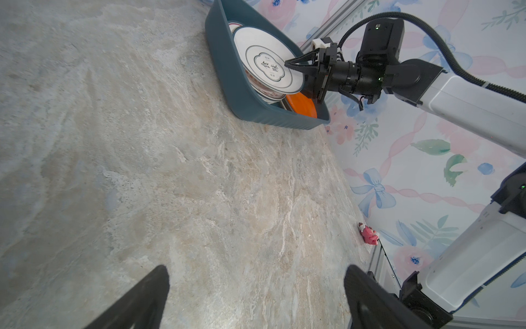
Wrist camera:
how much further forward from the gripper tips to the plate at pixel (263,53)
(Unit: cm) 41.5 centimeters
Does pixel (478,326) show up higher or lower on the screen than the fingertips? lower
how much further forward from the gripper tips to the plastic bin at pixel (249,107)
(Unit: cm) 26.2 centimeters
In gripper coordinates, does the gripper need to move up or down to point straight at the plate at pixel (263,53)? up
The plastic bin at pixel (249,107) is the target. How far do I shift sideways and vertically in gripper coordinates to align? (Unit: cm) 1.7 centimeters left; 3.1 centimeters up
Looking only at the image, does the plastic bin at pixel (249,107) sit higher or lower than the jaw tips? higher
